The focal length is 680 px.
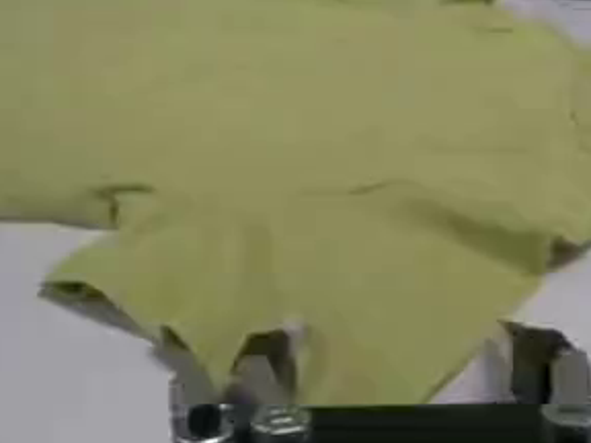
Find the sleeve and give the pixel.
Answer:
[282, 286]

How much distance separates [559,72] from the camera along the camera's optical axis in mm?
399

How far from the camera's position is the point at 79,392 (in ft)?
0.669

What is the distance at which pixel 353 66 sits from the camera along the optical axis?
410mm

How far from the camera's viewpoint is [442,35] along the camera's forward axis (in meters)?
0.456

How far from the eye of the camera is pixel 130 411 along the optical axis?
0.199 m

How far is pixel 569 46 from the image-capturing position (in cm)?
43.5

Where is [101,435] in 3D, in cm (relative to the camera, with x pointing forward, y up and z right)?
(19.2, -5.7, -5.1)

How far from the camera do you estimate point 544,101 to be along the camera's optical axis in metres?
0.366

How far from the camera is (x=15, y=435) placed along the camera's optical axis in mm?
192
